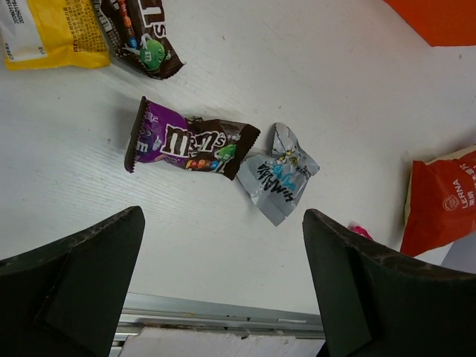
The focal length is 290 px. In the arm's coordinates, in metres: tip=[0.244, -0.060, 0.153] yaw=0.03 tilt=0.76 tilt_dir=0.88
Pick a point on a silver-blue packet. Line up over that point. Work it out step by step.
Silver-blue packet: at (275, 178)
Where the gripper would land: (155, 163)
Offset right in the picture ≈ 0.137 m
Offset up in the picture ≈ -0.041 m
Picture right, in the arm's axes = (cos(yaw), sin(yaw)) = (cos(0.03), sin(0.03)) = (1.000, 0.030)
Picture up, in the arm's axes = (-sin(yaw), cos(yaw)) = (-0.030, 1.000)
Move = offset right · picture right + offset up · picture up = 0.137 · (1.000, 0.030) + (-0.041) · (-0.030, 1.000) = (0.138, -0.037) m
New position = tip + move = (0.244, -0.060) + (0.138, -0.037) = (0.382, -0.097) m
Distance to move = √(0.138² + (-0.037)²) = 0.143 m
Already lined up (within 0.02 m)? 0.143 ≥ 0.02, so no
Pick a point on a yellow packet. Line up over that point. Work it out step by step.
Yellow packet: at (47, 33)
Where the gripper would land: (155, 163)
Offset right in the picture ≈ -0.059 m
Offset up in the picture ≈ 0.093 m
Picture right, in the arm's axes = (cos(yaw), sin(yaw)) = (cos(0.03), sin(0.03)) = (1.000, 0.030)
Picture up, in the arm's axes = (-sin(yaw), cos(yaw)) = (-0.030, 1.000)
Move = offset right · picture right + offset up · picture up = -0.059 · (1.000, 0.030) + 0.093 · (-0.030, 1.000) = (-0.062, 0.091) m
New position = tip + move = (0.244, -0.060) + (-0.062, 0.091) = (0.182, 0.031) m
Distance to move = √((-0.062)² + 0.091²) = 0.110 m
Already lined up (within 0.02 m)? 0.110 ≥ 0.02, so no
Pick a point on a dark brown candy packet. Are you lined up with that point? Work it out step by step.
Dark brown candy packet: at (132, 24)
Where the gripper would land: (155, 163)
Offset right in the picture ≈ -0.007 m
Offset up in the picture ≈ 0.101 m
Picture right, in the arm's axes = (cos(yaw), sin(yaw)) = (cos(0.03), sin(0.03)) = (1.000, 0.030)
Picture up, in the arm's axes = (-sin(yaw), cos(yaw)) = (-0.030, 1.000)
Move = offset right · picture right + offset up · picture up = -0.007 · (1.000, 0.030) + 0.101 · (-0.030, 1.000) = (-0.010, 0.101) m
New position = tip + move = (0.244, -0.060) + (-0.010, 0.101) = (0.234, 0.041) m
Distance to move = √((-0.010)² + 0.101²) = 0.101 m
Lined up (within 0.02 m)? 0.101 ≥ 0.02, so no
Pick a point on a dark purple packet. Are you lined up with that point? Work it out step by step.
Dark purple packet: at (194, 144)
Where the gripper would land: (155, 163)
Offset right in the picture ≈ 0.035 m
Offset up in the picture ≈ 0.012 m
Picture right, in the arm's axes = (cos(yaw), sin(yaw)) = (cos(0.03), sin(0.03)) = (1.000, 0.030)
Picture up, in the arm's axes = (-sin(yaw), cos(yaw)) = (-0.030, 1.000)
Move = offset right · picture right + offset up · picture up = 0.035 · (1.000, 0.030) + 0.012 · (-0.030, 1.000) = (0.035, 0.013) m
New position = tip + move = (0.244, -0.060) + (0.035, 0.013) = (0.279, -0.047) m
Distance to move = √(0.035² + 0.013²) = 0.037 m
Lined up (within 0.02 m)? 0.037 ≥ 0.02, so no
